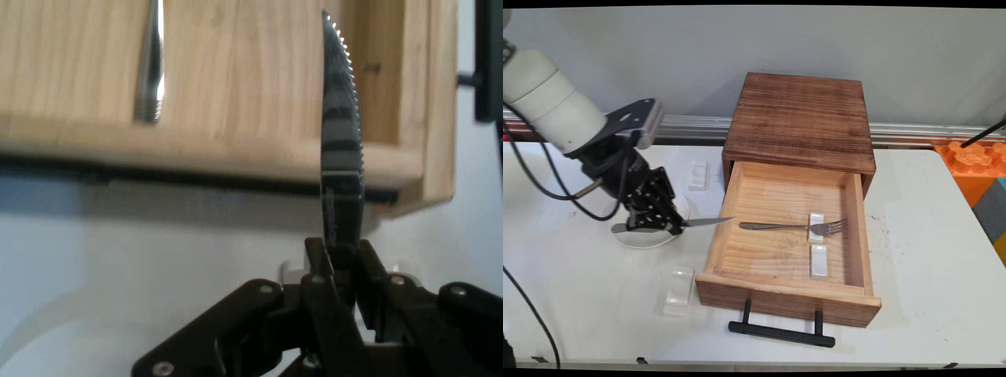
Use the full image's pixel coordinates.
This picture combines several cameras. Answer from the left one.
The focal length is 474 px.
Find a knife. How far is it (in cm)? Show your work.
Location: (339, 133)
Edges: (321, 129), (360, 129)
Apparent size = 360 − 321 = 39 px
True size ≈ 1.3 cm
Depth = focal length × true size / apparent size = 474 × 1.3 / 39 = 15.8 cm
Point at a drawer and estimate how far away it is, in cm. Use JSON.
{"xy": [235, 79], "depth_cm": 37.7}
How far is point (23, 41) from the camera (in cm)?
36.8
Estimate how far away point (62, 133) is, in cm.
27.5
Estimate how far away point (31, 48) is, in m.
0.368
